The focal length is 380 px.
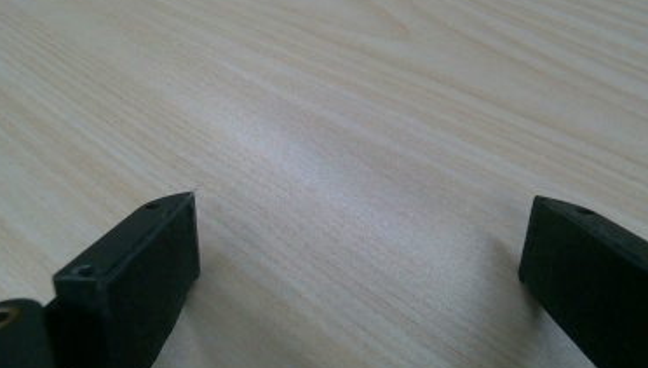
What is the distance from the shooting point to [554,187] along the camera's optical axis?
0.373 feet

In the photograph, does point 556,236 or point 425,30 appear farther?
point 425,30

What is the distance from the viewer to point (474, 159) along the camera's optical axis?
0.118m

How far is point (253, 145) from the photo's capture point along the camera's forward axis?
0.396 feet

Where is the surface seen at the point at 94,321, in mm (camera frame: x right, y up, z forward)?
(-32, -19, 52)

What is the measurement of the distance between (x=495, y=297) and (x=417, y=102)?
0.066 metres

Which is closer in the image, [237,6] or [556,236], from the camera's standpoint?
[556,236]

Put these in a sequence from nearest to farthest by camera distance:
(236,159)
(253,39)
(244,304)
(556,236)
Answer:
(556,236)
(244,304)
(236,159)
(253,39)

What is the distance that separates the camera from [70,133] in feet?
0.403

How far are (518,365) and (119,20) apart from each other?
0.581 ft

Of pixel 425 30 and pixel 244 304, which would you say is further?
pixel 425 30

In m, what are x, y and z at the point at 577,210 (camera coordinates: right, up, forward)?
(0.051, -0.005, 0.076)

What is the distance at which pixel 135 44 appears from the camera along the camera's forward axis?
0.142m

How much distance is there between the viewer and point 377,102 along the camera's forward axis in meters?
0.129

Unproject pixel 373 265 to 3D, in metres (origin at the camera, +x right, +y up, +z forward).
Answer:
(0.013, -0.022, 0.102)

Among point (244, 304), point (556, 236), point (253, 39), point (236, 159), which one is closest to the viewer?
point (556, 236)

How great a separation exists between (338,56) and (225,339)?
0.331 ft

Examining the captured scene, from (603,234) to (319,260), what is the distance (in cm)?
6.3

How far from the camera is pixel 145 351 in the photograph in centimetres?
6.5

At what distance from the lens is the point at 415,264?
0.337 ft

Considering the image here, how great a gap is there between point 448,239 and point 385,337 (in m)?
0.032

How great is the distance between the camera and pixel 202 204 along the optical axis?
111 mm

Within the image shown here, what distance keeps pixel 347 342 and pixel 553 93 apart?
10.8cm
